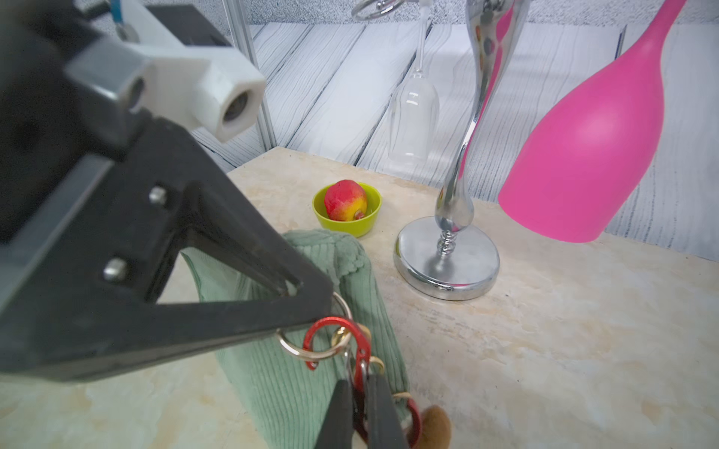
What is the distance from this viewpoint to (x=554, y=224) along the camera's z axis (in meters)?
0.19

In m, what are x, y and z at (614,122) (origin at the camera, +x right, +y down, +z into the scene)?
(0.159, -0.066, 0.155)

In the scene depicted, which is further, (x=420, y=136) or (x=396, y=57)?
(x=396, y=57)

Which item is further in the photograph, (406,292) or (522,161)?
(406,292)

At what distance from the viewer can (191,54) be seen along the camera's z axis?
9.8cm

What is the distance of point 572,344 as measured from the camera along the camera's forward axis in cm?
27.1

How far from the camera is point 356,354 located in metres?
0.10

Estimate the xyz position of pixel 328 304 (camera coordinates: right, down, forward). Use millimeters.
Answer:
(-10, 24, 95)

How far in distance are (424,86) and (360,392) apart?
1.035 ft

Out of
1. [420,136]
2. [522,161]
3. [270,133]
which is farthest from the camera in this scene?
[270,133]

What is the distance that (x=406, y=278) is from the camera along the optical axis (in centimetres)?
33.6

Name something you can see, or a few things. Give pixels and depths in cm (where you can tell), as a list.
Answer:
- red clasp (325, 321): 9.5 cm
- metal ring (292, 350)
- decoration (436, 426)
- lime-green bowl (342, 229)
- clear glass (413, 112)

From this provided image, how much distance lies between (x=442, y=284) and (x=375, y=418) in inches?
10.25

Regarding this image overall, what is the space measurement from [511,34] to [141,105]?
0.26 meters

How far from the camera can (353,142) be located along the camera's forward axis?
56.5 centimetres

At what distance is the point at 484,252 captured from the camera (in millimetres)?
340

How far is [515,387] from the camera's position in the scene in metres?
0.24

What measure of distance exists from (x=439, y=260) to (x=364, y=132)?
326 mm
